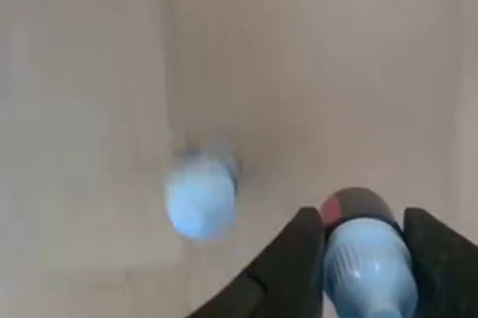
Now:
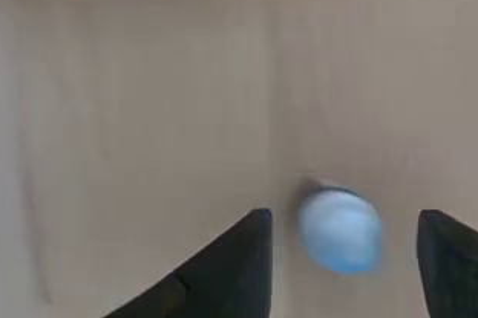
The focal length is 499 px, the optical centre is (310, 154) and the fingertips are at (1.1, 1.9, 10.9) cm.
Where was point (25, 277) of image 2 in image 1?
out of view
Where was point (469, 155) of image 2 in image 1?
[346, 127]
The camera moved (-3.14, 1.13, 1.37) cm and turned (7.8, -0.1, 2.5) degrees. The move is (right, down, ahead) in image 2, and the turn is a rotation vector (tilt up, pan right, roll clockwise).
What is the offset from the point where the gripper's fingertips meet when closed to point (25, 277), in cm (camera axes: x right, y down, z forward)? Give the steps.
Same point in image 1: out of view, so can't triangulate
Estimated depth ~ 12.8 cm
Right of the camera = (x - centre x) * depth / focal length = (25 - 310) * 12.8 / 499 = -7.3 cm
Down from the camera = (y - centre y) * depth / focal length = (277 - 154) * 12.8 / 499 = 3.2 cm
Offset = (right, down, depth) - fingertips = (-7.3, 3.2, 12.8) - (1.1, 1.9, 10.9) = (-8.4, 1.3, 1.9) cm
Would the fingertips close on that exact spot? no
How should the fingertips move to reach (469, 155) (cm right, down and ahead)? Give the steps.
Same point in image 1: (346, 127)
Lens distortion: small
Corrected for the turn = (346, 127) rotated by (-7.8, 0.1, -2.5) degrees = (347, 193)
Disparity in x = 347 - 469 = -122 px
Pixels from centre = 347 - 310 = 37 px
Depth = (focal length * move right - pixels from centre * move ahead) / disparity = (499 * (-3.14) - 37 * 1.37) / (-122) = (-1566.86 - 50.69) / (-122) = -1617.55 / (-122) = 13.3 cm
Right of the camera = (x - centre x) * depth / focal length = (469 - 310) * 13.3 / 499 = 4.2 cm
Down from the camera = (y - centre y) * depth / focal length = (155 - 154) * 13.3 / 499 = 0.0 cm
Offset = (right, down, depth) - fingertips = (4.2, 0.0, 13.3) - (1.1, 1.9, 10.9) = (3.1, -1.9, 2.4) cm
Would the fingertips close on that exact spot? no
